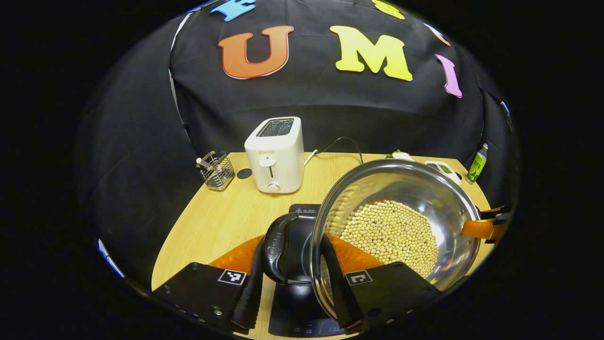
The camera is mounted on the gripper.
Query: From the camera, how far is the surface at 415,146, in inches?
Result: 21.7 inches
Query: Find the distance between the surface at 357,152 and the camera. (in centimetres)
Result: 59.4 centimetres
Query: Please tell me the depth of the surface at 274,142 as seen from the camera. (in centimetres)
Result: 29.0 centimetres
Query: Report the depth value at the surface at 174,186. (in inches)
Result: 19.5 inches
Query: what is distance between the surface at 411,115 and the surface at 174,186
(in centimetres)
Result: 108.9 centimetres
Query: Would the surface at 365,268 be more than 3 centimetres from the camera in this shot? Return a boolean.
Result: true
